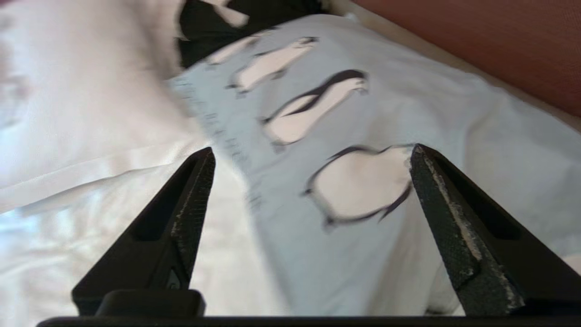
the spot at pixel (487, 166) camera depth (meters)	0.238
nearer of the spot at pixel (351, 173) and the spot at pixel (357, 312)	spot at pixel (357, 312)
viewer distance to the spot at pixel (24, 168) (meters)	0.577
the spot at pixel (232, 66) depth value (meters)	0.432
